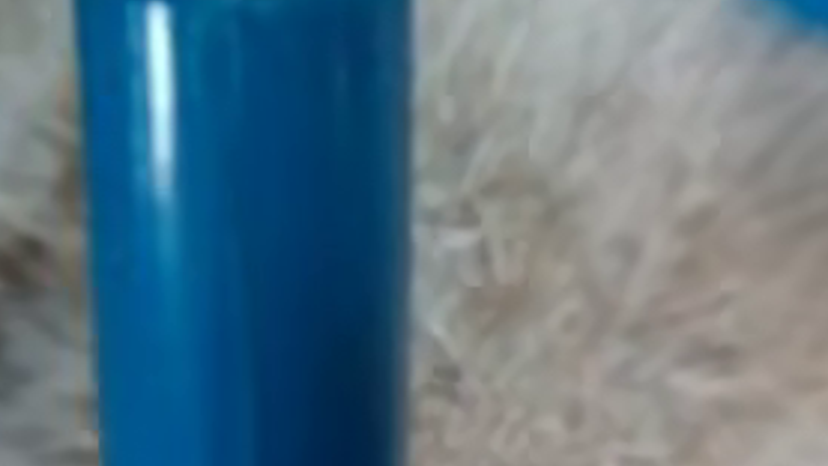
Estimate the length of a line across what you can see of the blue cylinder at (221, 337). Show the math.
Real size ~ 1.4 cm
Edges: (97, 337), (405, 337)
Size in the image = 405 - 97 = 308 px
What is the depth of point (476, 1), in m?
0.148
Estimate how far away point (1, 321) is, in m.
0.158
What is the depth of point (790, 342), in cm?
15.7
